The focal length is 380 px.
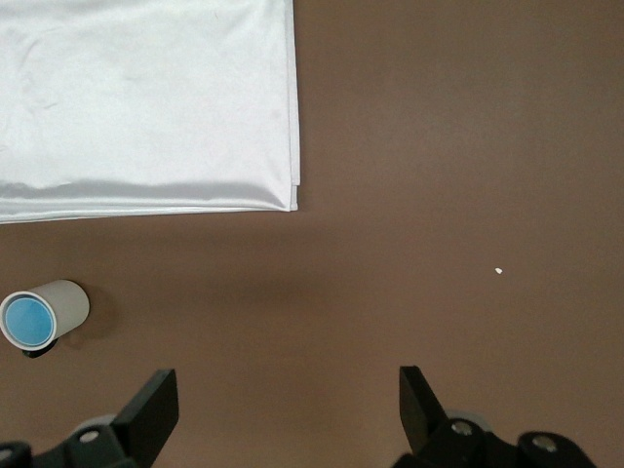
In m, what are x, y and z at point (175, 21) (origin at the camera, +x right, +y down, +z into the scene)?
(-0.210, -0.322, 0.563)

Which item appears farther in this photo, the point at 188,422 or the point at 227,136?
the point at 188,422

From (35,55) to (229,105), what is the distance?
12.86 inches

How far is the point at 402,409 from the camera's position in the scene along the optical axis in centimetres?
14.4

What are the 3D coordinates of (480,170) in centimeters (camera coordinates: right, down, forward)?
(24.4, -9.6, 55.3)

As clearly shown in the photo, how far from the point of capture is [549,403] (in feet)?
1.943

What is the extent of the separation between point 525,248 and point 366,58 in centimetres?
36.7

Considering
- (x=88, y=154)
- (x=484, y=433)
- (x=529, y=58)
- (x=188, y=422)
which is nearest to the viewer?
(x=484, y=433)

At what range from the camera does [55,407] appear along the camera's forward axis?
0.686 metres

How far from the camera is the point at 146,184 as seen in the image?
601 mm

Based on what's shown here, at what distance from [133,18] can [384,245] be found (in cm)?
51.8

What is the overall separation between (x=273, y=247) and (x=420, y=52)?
36.2 centimetres

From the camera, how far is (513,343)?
585 mm

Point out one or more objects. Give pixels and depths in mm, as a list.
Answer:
- blue cup (27, 320): 577 mm
- mug (67, 300): 602 mm

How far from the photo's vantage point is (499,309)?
0.580m

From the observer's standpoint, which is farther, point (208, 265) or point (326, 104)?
point (208, 265)

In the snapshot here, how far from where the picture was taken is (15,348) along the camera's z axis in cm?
67.7

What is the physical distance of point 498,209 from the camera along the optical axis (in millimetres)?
559
